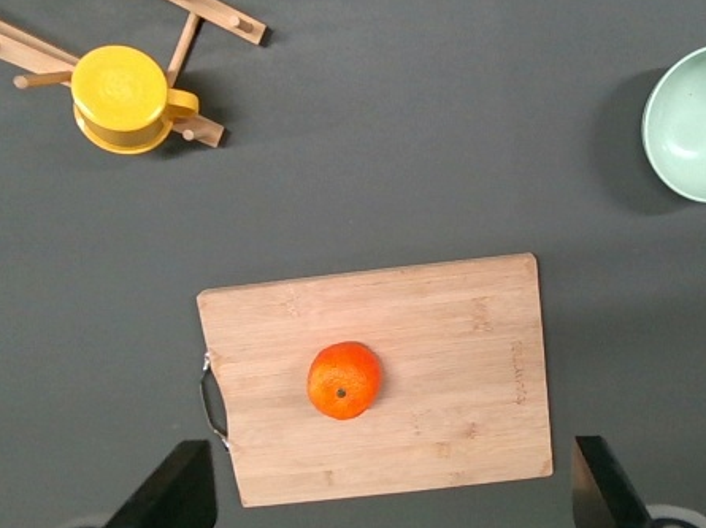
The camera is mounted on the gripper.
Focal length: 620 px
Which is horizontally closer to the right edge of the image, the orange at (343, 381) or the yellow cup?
the orange

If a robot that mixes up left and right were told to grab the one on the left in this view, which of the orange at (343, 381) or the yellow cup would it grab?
the orange

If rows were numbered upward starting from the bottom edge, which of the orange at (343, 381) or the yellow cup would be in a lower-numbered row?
the orange

